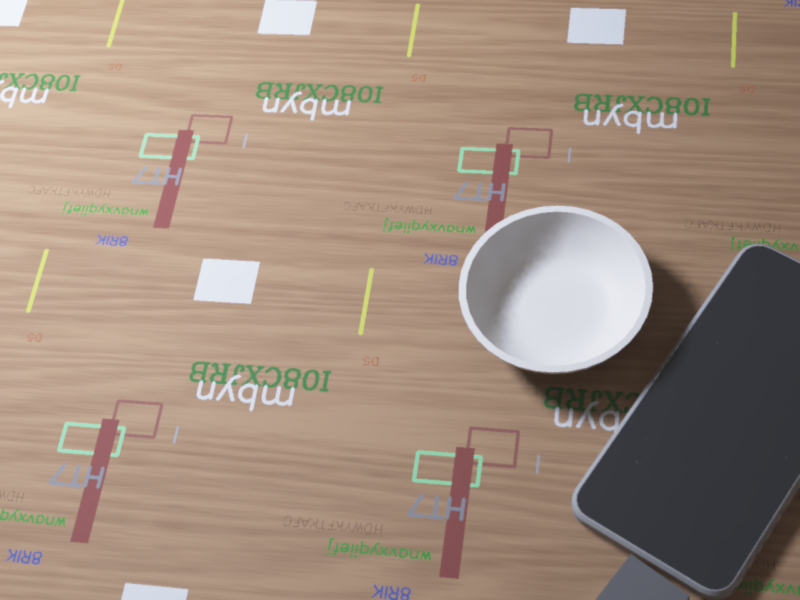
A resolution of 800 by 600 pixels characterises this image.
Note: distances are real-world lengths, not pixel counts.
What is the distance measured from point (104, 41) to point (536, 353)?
0.290 meters

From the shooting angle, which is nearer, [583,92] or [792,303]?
[792,303]

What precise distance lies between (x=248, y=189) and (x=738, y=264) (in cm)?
23.0

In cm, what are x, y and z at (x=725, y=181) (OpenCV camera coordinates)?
(14.8, -5.4, 65.8)

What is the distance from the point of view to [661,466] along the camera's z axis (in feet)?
1.918

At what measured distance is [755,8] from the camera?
706 mm

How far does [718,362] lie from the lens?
0.605 meters

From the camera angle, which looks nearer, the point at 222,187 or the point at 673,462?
the point at 673,462

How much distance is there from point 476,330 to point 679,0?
21.9cm

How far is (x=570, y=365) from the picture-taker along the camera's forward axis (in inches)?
23.46

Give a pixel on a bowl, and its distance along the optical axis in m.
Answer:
(555, 289), 0.636 m

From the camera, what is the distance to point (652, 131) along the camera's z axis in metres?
0.677

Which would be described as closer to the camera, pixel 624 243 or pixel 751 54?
pixel 624 243

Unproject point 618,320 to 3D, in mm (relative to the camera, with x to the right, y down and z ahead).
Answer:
(93, 9, 621)

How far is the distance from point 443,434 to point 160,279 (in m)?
0.155

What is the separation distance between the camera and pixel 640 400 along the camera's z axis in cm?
60.0

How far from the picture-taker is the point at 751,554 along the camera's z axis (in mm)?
562

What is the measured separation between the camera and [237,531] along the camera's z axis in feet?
1.974
